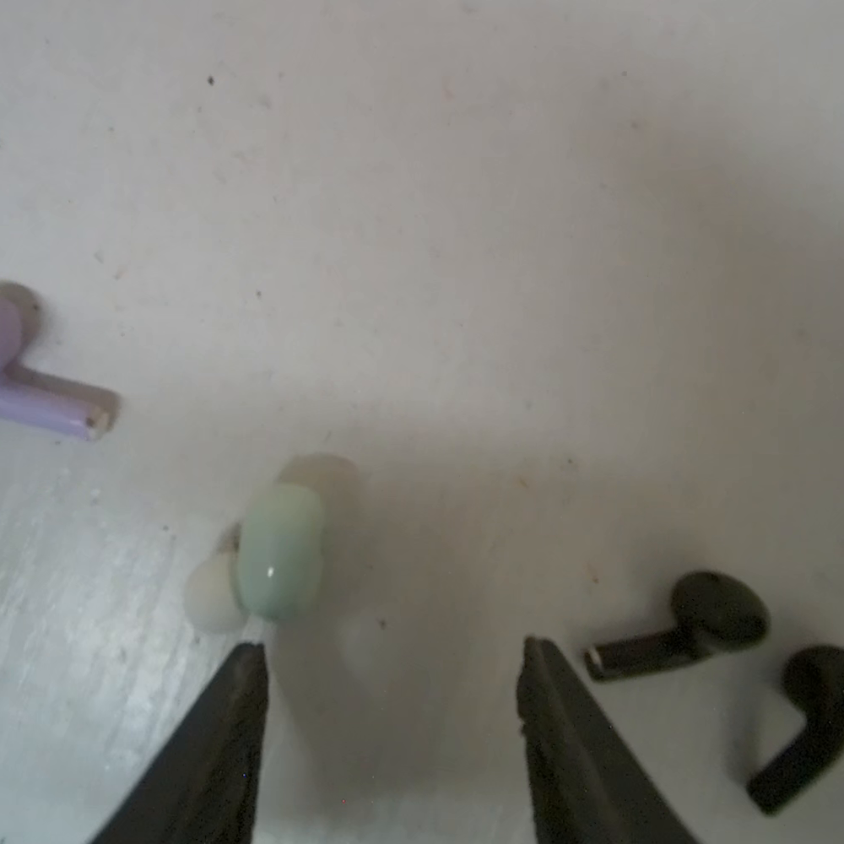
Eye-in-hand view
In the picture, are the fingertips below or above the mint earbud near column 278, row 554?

Below.

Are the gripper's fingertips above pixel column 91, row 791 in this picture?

Yes.

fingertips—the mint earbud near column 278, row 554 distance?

26 mm.

